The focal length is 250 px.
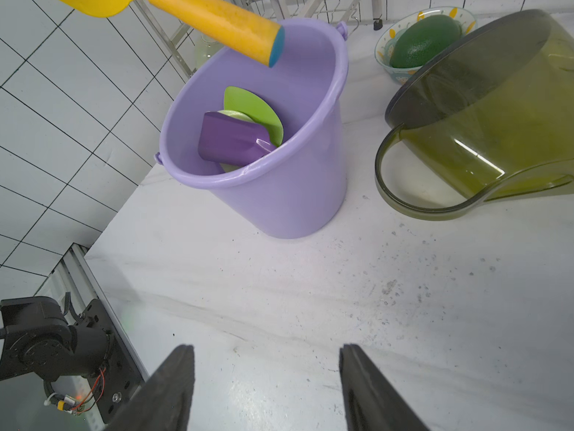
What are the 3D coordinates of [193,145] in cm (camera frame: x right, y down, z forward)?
(-11.8, -8.1, 30.1)

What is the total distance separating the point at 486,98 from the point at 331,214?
18.8 centimetres

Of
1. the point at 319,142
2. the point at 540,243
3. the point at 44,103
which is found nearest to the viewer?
the point at 319,142

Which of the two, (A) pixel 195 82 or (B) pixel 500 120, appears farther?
(A) pixel 195 82

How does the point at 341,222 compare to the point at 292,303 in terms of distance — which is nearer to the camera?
the point at 292,303

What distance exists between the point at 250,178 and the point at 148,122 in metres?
0.553

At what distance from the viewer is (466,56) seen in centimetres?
26.3

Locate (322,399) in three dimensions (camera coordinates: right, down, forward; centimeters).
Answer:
(3.6, 18.1, 26.6)

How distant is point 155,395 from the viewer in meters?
0.065

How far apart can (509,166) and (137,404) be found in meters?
0.307

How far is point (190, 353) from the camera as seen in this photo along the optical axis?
0.089 meters

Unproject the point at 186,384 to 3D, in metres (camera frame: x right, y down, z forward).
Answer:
(-0.035, 0.055, 0.084)

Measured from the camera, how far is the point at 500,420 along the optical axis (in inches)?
8.71

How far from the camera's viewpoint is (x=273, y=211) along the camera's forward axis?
274 mm

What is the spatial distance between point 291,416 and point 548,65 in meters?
0.395

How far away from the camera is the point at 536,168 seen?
23.0 cm

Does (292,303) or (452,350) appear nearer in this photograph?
(452,350)

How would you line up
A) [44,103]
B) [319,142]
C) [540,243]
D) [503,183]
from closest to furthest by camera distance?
[319,142] → [503,183] → [540,243] → [44,103]

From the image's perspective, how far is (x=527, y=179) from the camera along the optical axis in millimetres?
242

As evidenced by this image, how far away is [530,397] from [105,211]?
30.27 inches

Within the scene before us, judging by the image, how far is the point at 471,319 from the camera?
257 millimetres

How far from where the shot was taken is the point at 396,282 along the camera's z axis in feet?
0.961

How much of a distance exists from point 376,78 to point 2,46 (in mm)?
636
